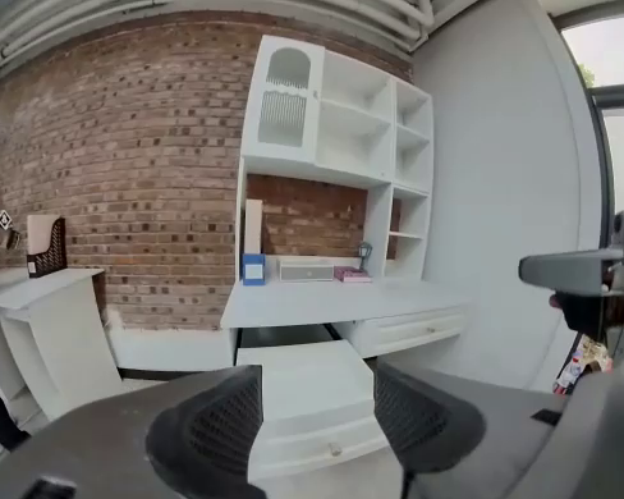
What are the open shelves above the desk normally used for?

They are normally used to store or display things like books and small items.

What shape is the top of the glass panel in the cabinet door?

Arched, like a half circle

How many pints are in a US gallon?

Eight pints

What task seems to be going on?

Possibly opening or closing a desk drawer

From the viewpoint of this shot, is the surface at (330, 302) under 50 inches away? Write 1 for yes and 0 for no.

1

